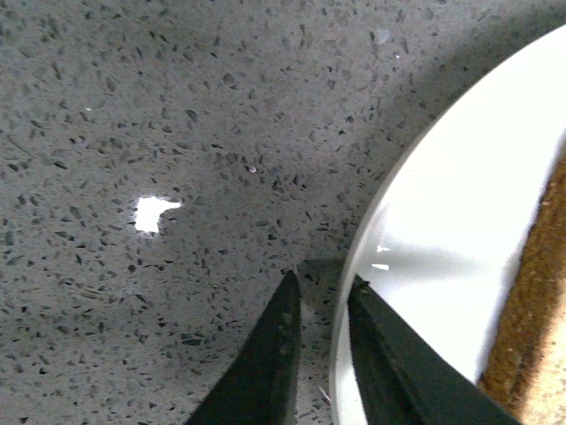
Q: Find the real distance, not the image one, between the spot at (x=470, y=341) and the spot at (x=394, y=157). [mm] Number only.
A: 69
Q: Find the real distance, not the image one, between the spot at (x=231, y=282) and the spot at (x=118, y=333). [mm] Number only.
A: 34
Q: Find the real distance, not the image one, between the spot at (x=246, y=337) and the spot at (x=298, y=183). [mm] Number only.
A: 48
Q: 67 millimeters — is the spot at (x=298, y=183) closer than that to the camera? Return a boolean.
A: False
Q: How far from the camera would you say the spot at (x=470, y=341) is (mm)? Number only.
A: 119
